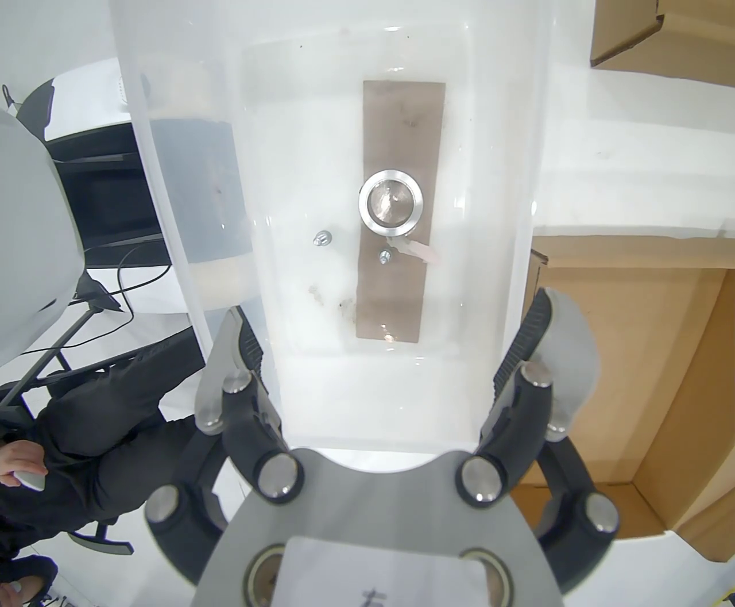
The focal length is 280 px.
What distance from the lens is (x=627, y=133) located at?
0.633 ft

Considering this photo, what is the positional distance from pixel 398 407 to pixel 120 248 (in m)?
0.783

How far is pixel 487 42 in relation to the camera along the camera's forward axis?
0.587 ft

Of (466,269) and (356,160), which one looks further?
(466,269)

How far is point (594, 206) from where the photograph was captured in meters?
0.214

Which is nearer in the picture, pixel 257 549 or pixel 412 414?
pixel 257 549

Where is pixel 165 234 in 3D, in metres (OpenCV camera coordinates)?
(-0.113, -0.030, 0.142)

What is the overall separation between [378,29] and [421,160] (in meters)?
0.091

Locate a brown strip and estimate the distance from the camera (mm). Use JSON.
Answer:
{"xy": [396, 286], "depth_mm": 251}

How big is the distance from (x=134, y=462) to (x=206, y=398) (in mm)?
977

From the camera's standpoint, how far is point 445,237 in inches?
9.14

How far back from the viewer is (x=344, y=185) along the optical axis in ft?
0.724

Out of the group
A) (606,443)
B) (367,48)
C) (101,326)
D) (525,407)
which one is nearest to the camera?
(525,407)

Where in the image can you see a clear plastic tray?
(253, 189)

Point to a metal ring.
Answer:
(390, 202)

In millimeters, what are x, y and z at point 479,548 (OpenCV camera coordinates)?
(19, 48, 48)

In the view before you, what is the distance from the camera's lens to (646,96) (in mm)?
182

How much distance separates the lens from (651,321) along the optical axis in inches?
9.36

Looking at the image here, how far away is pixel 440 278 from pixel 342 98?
0.162 m

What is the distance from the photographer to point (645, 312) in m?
0.235
